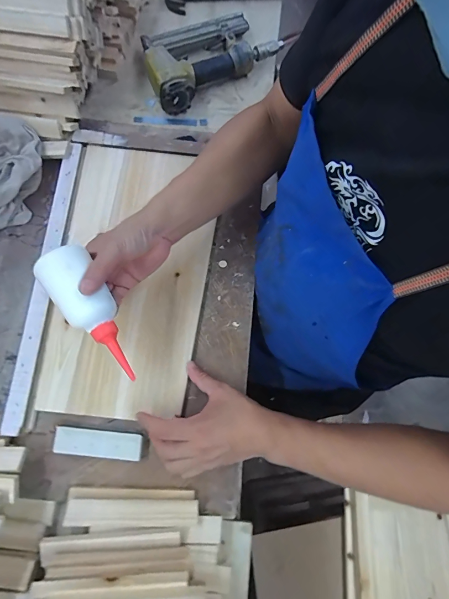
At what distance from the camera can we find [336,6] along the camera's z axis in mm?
259

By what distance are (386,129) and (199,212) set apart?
252mm

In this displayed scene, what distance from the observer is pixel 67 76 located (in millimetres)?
501

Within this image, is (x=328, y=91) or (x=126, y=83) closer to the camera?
(x=328, y=91)

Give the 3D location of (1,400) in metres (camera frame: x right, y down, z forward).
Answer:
(-0.303, 0.138, 0.439)

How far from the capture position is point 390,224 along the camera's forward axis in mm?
242

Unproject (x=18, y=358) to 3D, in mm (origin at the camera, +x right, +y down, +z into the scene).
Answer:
(-282, 81, 441)

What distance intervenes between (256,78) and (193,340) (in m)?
0.52

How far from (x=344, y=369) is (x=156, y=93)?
1.905 ft

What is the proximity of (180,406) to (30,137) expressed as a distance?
1.603 ft

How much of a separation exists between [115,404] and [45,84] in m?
0.50

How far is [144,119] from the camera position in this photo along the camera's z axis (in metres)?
0.59

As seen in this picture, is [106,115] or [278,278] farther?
[106,115]

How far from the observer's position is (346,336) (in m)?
0.34

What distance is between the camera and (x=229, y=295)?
496 millimetres

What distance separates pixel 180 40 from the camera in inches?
23.92

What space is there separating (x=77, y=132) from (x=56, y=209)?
147 mm

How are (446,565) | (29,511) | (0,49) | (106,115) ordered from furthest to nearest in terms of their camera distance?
(446,565)
(106,115)
(0,49)
(29,511)

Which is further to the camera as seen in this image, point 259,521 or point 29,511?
point 259,521

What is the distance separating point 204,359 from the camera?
1.525 feet

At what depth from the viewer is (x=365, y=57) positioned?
22.8 cm

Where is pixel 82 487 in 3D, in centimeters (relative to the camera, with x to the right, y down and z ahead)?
(-18.1, 23.8, 40.9)

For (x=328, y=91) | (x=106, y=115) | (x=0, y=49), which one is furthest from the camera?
(x=106, y=115)
